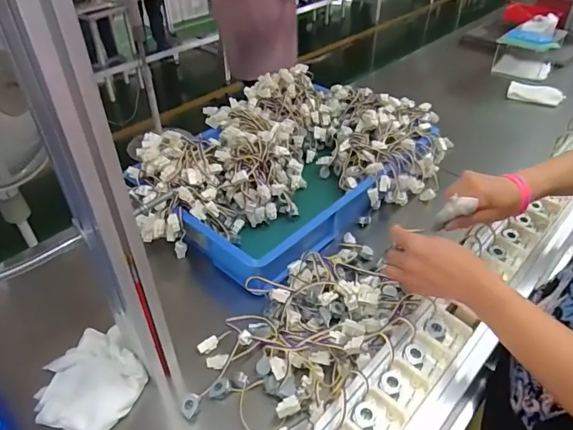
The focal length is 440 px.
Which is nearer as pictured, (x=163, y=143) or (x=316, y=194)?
(x=163, y=143)

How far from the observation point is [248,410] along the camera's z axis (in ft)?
2.110

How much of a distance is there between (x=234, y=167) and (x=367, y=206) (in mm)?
291

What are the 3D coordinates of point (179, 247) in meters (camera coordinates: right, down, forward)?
(-0.206, 0.063, 0.849)

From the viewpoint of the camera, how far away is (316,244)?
0.862 metres

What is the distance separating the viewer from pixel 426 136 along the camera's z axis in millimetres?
1017

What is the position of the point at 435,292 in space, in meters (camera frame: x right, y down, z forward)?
(0.175, 0.091, 0.519)

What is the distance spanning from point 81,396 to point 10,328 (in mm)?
554

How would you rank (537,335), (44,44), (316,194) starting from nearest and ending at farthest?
(44,44), (537,335), (316,194)

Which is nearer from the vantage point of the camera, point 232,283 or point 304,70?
point 232,283

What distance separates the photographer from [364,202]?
2.964ft

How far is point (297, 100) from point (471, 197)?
0.664 metres

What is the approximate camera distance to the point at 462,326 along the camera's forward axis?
560 millimetres

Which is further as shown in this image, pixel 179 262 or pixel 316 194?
pixel 316 194

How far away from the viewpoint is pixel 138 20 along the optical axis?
2364 mm

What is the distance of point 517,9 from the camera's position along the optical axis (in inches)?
71.61

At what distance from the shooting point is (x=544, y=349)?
43.1 centimetres

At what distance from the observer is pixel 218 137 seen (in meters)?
1.054

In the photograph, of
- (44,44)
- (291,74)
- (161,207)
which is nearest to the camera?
(44,44)

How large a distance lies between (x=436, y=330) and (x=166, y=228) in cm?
51.0

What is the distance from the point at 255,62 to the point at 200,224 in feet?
3.953

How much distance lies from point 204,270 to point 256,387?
0.908 ft

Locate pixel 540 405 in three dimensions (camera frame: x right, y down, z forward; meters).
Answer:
(0.279, 0.209, 0.484)
